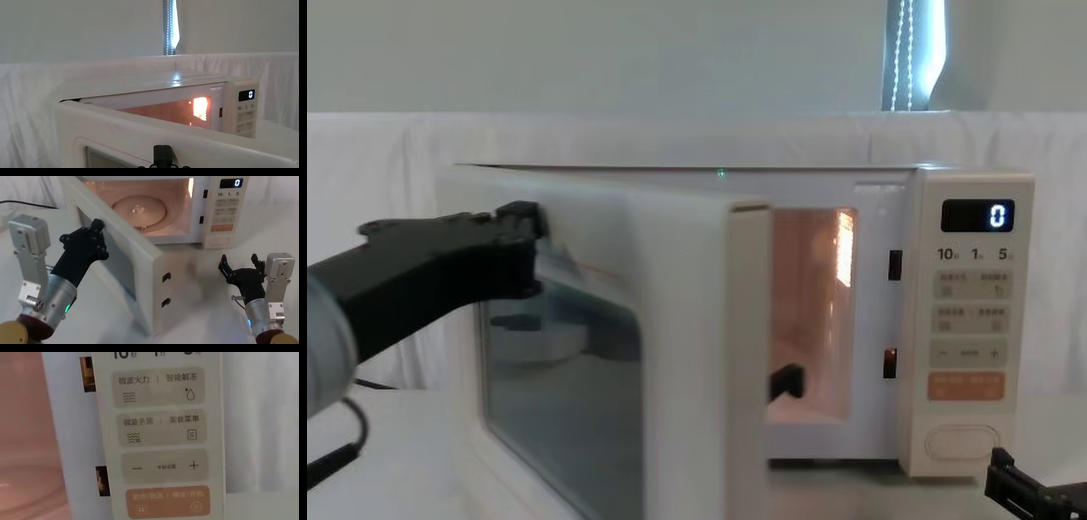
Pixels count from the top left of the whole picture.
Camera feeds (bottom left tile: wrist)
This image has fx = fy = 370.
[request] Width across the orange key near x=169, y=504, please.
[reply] Maybe 2.2 cm.
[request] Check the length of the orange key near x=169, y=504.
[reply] About 5.8 cm.
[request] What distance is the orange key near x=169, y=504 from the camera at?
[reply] Close to 25.5 cm.
